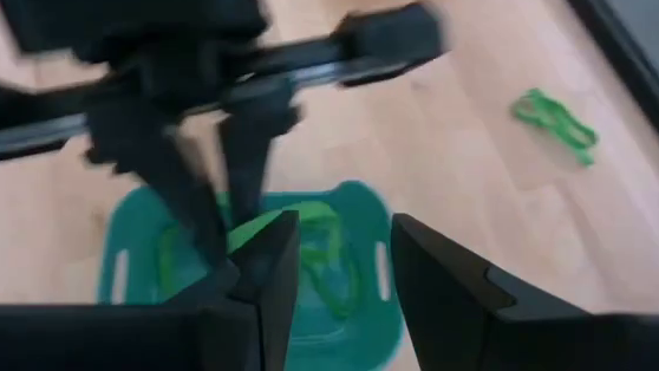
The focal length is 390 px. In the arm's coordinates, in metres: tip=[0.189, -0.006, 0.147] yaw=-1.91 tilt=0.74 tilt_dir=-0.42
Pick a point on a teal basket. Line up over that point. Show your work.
Teal basket: pixel (353, 343)
Spot straight below the gripper: (313, 275)
Error right in the picture ≈ 0.024 m
Error up in the picture ≈ -0.040 m
Picture right, in the arm's axes = (cos(yaw), sin(yaw)) = (cos(-1.91), sin(-1.91)) = (-0.333, -0.943)
Picture up, in the arm's axes = (-sin(yaw), cos(yaw)) = (0.943, -0.333)
Move = error right × picture right + error up × picture up = 0.024 × (-0.333, -0.943) + (-0.040) × (0.943, -0.333) = (-0.046, -0.009) m
Target = tip + move = (0.189, -0.006) + (-0.046, -0.009) = (0.143, -0.015) m
Distance to move = √((-0.046)² + (-0.009)²) = 0.047 m
Lined up to begin with (within 0.02 m)? 0.047 ≥ 0.02, so no
